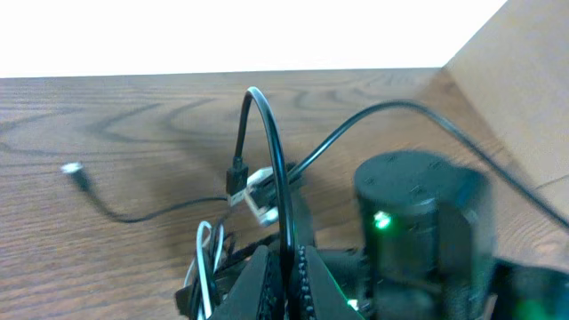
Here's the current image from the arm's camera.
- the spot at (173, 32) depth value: 431 mm
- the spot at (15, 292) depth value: 287 mm
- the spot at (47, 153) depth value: 360 mm
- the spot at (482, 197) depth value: 142 mm
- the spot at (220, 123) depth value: 477 mm
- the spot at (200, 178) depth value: 416 mm
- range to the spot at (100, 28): 383 mm
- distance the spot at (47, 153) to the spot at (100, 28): 176 mm
